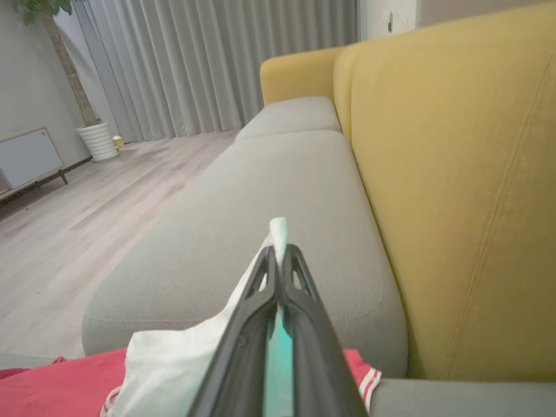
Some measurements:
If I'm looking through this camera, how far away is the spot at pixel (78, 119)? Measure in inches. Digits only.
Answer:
123.3
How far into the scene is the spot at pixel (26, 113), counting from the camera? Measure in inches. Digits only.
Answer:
101.3
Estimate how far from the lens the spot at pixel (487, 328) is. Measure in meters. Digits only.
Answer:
0.312
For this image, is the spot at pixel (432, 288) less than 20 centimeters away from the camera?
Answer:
nope
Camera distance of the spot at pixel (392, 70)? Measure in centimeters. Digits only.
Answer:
61.5
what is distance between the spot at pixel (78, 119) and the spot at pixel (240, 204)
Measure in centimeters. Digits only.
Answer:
334.8
